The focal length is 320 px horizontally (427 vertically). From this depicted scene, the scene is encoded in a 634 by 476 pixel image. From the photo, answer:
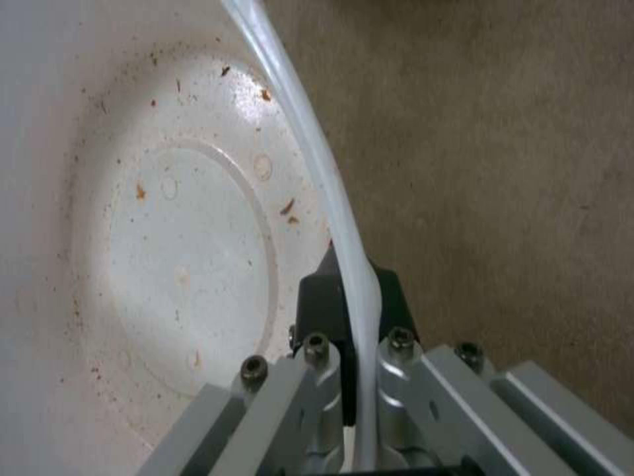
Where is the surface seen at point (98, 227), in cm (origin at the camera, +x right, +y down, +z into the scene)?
(-14.3, -0.6, 21.0)

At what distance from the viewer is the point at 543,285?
1.991 ft

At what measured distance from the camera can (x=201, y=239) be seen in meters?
0.198

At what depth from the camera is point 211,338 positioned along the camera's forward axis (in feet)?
0.664

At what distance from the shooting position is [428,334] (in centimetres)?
70.3

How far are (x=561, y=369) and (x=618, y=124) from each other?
1.121ft

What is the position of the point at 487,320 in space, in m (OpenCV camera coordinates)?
(0.348, 0.122, 0.652)

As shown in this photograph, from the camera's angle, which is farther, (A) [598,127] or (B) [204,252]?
(A) [598,127]

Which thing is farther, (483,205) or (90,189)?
(483,205)

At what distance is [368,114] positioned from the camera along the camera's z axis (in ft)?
2.347

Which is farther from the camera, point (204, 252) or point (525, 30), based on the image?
point (525, 30)

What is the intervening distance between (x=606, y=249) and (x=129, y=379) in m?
0.728

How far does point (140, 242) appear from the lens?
207 mm

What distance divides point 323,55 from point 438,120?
11.07 inches

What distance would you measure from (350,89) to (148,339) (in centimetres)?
62.5

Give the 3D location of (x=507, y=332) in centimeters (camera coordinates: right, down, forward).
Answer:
(38.1, 13.8, 64.0)

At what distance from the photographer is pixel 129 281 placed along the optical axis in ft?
0.692

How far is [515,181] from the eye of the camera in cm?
60.9

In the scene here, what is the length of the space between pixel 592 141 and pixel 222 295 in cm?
66.5

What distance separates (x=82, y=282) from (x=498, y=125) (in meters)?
0.671

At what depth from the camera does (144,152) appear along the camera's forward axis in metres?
0.200
